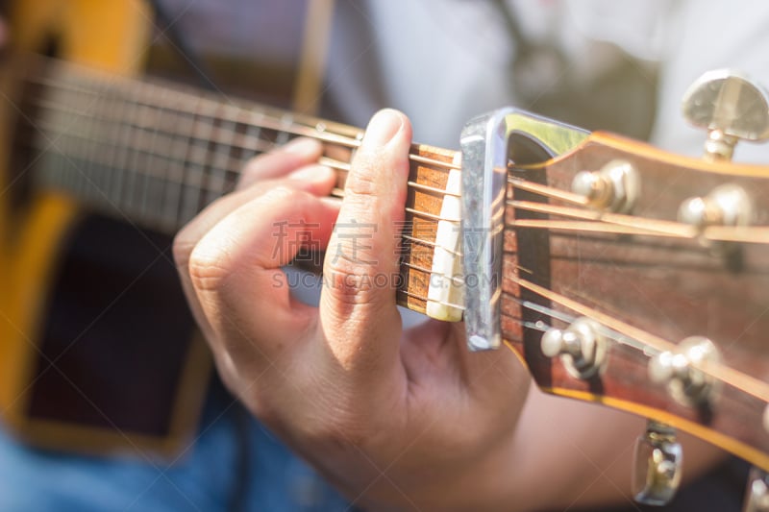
(1) What's the spatial distance between the guitar capo at (489, 206) and the guitar string at (239, 116)?
Solution: About 15.8 cm, straight-line.
(2) How long would a straight line from point (255, 310) to point (127, 170) be?
Solution: About 18.1 cm apart.
(3) Estimate the camera's range to the guitar capo at (489, 206).
Solution: Roughly 23.8 cm.
(4) Need to know the nearer one: the guitar string at (239, 116) or point (127, 170).
Solution: It's the guitar string at (239, 116).
